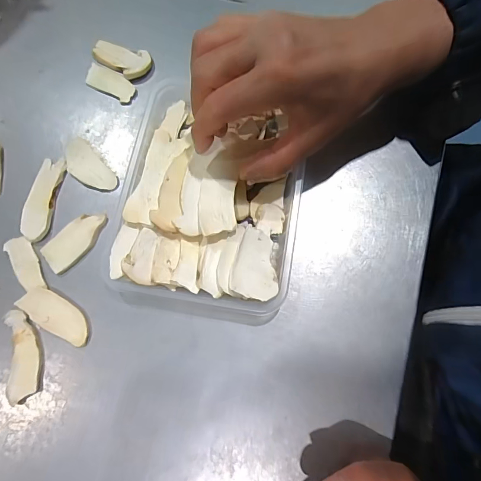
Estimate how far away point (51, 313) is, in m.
0.249
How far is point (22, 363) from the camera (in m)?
0.242
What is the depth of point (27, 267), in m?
0.259
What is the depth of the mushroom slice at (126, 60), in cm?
31.0
